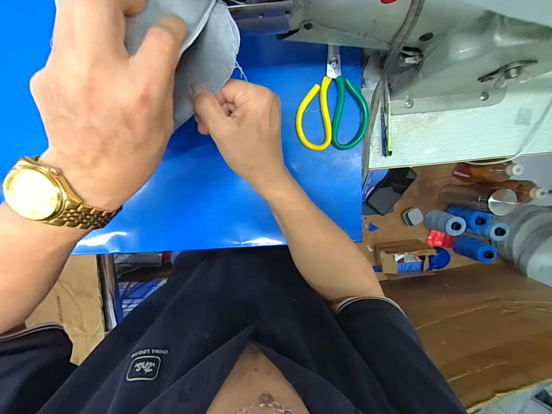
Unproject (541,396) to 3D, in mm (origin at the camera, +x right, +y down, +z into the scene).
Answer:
(644, 461, 582)

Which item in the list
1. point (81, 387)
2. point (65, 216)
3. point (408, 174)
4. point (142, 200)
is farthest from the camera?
point (408, 174)

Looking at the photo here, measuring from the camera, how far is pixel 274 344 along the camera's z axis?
0.772ft

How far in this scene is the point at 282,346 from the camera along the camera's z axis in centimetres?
23.2

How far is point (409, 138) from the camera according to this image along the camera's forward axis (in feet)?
1.297

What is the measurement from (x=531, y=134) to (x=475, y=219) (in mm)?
374

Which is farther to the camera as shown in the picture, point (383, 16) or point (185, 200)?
point (185, 200)

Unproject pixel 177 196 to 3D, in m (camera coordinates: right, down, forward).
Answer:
(-0.174, -0.018, 0.425)

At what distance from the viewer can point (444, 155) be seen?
407mm

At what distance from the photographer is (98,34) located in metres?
0.130

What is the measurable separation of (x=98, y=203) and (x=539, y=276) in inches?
39.39

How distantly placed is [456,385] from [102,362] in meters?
0.514

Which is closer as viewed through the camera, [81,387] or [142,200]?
[81,387]

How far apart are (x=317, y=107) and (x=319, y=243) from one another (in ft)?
0.687

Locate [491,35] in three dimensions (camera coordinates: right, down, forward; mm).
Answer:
(198, -157, 220)

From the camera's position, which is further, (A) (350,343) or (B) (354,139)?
(B) (354,139)

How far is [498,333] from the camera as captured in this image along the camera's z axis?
530 millimetres

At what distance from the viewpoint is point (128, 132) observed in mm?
156

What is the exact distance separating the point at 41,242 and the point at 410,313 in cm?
80.3

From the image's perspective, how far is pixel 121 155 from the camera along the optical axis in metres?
0.166

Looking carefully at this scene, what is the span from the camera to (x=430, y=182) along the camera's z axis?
797 mm

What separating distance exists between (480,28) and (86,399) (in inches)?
18.44

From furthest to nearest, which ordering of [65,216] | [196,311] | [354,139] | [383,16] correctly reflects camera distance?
[354,139], [196,311], [383,16], [65,216]
